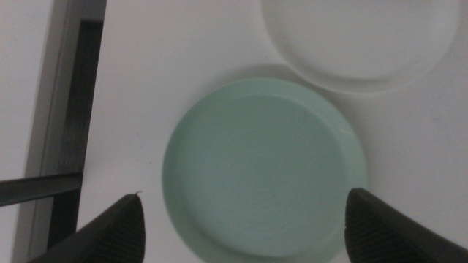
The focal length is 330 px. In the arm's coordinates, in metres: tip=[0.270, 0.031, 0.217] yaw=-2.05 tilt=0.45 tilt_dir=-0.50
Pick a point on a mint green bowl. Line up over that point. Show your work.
Mint green bowl: at (265, 170)
Going straight down, the gripper lands at: (239, 182)
Error right in the picture: about 0.025 m
Error up in the picture: about 0.010 m
Picture right, in the arm's axes = (cos(yaw), sin(yaw)) = (cos(-2.05), sin(-2.05)) = (-0.461, -0.887)
Picture up, in the arm's axes = (-sin(yaw), cos(yaw)) = (0.887, -0.461)
Move = error right * picture right + error up * picture up = 0.025 * (-0.461, -0.887) + 0.010 * (0.887, -0.461) = (-0.003, -0.027) m
Goal = tip + move = (0.270, 0.031) + (-0.003, -0.027) = (0.267, 0.004) m
Distance to move = sqrt((-0.003)^2 + (-0.027)^2) = 0.027 m
Lined up before moving (within 0.02 m)? 0.027 >= 0.02, so no
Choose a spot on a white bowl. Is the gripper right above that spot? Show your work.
White bowl: at (363, 40)
Going straight down, the gripper lands at: (239, 182)
Error right in the picture: about 0.127 m
Error up in the picture: about 0.133 m
Picture right, in the arm's axes = (cos(yaw), sin(yaw)) = (cos(-2.05), sin(-2.05)) = (-0.461, -0.887)
Picture up, in the arm's axes = (-sin(yaw), cos(yaw)) = (0.887, -0.461)
Move = error right * picture right + error up * picture up = 0.127 * (-0.461, -0.887) + 0.133 * (0.887, -0.461) = (0.059, -0.174) m
Goal = tip + move = (0.270, 0.031) + (0.059, -0.174) = (0.329, -0.143) m
Distance to move = sqrt(0.059^2 + (-0.174)^2) = 0.184 m
Lined up (within 0.02 m)? 0.184 >= 0.02, so no
